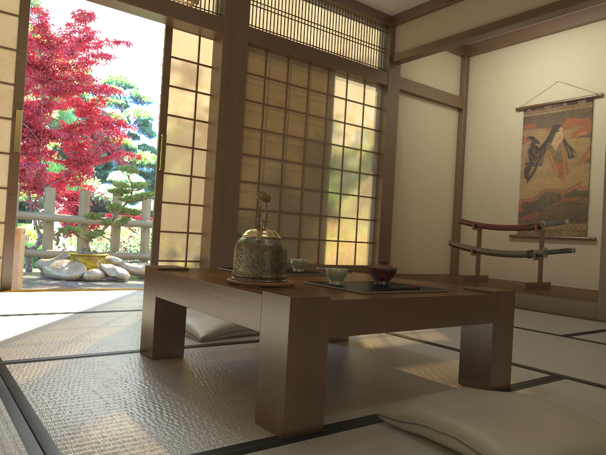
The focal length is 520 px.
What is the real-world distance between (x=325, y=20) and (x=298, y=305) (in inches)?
184

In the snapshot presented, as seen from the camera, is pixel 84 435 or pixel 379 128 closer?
pixel 84 435

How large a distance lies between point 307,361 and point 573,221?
16.5 feet

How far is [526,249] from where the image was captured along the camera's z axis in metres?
5.92

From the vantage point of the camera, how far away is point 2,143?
12.3ft

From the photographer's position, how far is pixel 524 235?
5.91 m

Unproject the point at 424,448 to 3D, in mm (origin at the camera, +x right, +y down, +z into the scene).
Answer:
(297, 542, 1290)

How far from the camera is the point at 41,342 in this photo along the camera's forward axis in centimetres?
217

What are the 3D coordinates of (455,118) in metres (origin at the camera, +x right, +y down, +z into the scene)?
(1.93, -1.37, 6.64)

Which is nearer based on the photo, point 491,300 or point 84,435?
point 84,435

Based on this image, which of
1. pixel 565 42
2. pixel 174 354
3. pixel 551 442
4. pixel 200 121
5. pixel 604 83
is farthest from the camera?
pixel 565 42

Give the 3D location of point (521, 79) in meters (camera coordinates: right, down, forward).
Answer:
(2.53, -1.72, 6.09)

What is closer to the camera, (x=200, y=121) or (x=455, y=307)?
(x=455, y=307)

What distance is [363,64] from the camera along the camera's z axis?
5.58 metres

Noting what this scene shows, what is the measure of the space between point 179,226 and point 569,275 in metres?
4.02

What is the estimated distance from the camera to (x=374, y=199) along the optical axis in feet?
19.2

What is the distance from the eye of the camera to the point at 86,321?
8.79 ft

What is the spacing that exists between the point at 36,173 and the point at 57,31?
4524 millimetres

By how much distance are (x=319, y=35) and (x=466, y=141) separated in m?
2.46

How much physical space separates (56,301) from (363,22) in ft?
13.8

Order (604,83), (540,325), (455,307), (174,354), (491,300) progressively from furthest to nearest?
(604,83) > (540,325) > (174,354) > (491,300) > (455,307)

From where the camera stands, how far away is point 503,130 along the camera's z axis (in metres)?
6.23

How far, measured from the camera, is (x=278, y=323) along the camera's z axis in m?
1.33
